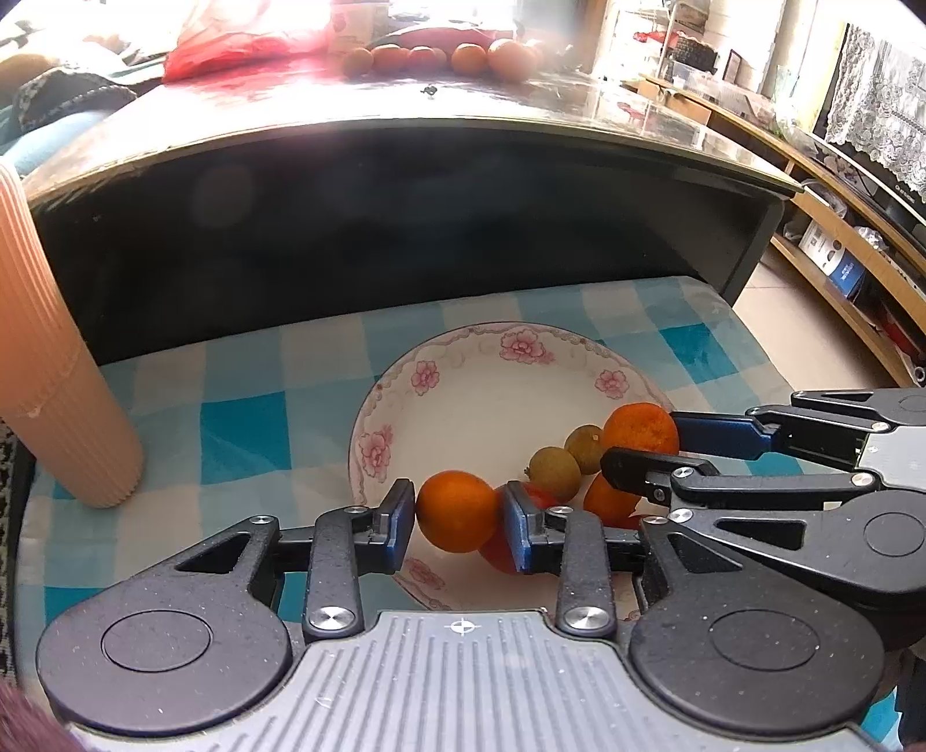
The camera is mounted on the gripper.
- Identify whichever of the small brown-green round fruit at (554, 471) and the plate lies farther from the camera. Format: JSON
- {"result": "plate"}
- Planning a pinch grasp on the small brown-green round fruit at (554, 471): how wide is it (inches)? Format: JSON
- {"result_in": 1.1}
